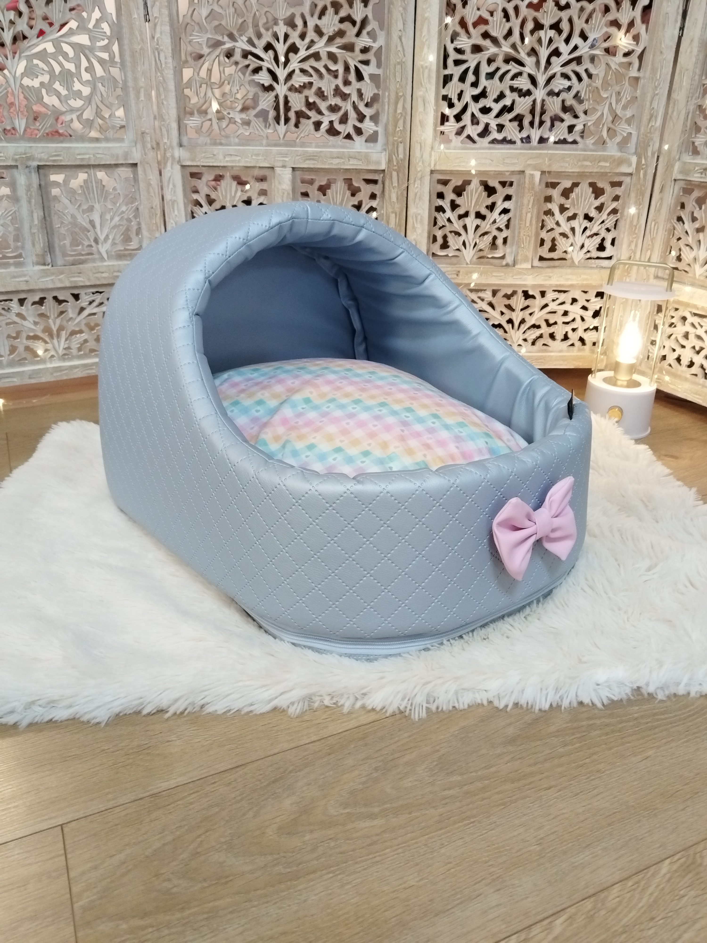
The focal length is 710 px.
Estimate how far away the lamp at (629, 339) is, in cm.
124.6
